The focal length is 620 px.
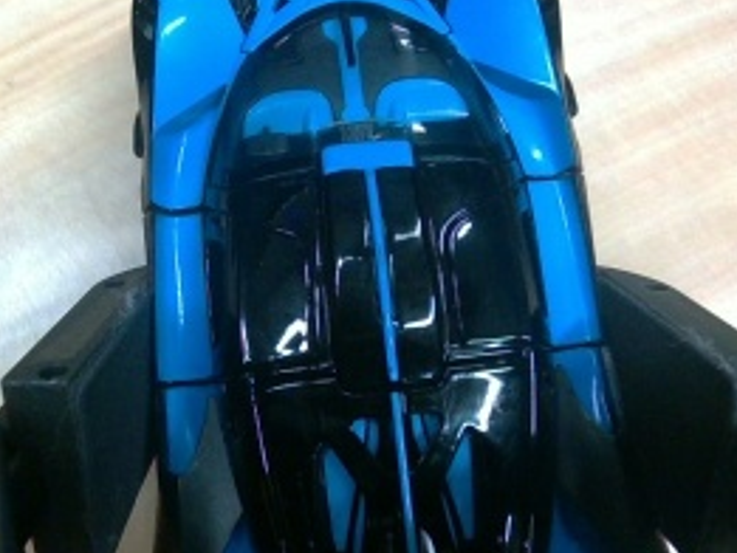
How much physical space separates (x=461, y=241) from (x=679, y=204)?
8.3 centimetres

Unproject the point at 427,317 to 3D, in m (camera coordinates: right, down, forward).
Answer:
(0.007, 0.005, 0.072)

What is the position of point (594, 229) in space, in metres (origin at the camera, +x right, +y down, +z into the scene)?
(0.048, -0.010, 0.134)

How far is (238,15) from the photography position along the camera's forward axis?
88 millimetres

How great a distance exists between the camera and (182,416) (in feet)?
0.24

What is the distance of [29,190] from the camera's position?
0.12 meters

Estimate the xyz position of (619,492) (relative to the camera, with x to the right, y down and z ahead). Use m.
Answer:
(0.029, 0.025, 0.072)

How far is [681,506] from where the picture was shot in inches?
2.77

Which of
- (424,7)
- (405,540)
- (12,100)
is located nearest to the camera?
(405,540)

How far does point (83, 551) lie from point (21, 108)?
0.334 ft

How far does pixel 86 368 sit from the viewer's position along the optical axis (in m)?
0.06

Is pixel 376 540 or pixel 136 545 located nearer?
pixel 376 540

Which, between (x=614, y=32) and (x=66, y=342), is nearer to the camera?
(x=66, y=342)

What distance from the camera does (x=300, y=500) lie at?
67mm

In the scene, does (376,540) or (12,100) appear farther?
(12,100)

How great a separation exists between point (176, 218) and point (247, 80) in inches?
0.87

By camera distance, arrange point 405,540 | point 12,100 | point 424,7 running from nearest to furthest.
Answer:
point 405,540
point 424,7
point 12,100

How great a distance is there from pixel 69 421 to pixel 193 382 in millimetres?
17

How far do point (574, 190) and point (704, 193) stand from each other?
0.07m

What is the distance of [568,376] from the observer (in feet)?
0.25

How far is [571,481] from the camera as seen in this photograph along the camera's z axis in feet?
0.23

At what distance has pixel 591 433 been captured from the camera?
0.07 m

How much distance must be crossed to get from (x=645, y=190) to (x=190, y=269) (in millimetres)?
104
